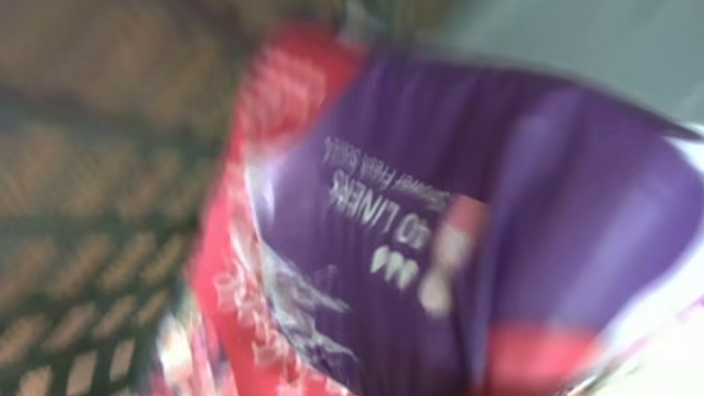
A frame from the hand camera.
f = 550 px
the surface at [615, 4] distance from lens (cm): 23.3
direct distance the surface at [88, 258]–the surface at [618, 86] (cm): 21.9
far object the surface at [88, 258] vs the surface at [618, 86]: surface at [618, 86]
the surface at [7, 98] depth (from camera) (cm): 11.6
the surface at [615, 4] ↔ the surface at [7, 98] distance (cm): 22.6
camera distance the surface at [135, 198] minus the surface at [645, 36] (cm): -5.6
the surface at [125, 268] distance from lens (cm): 20.8
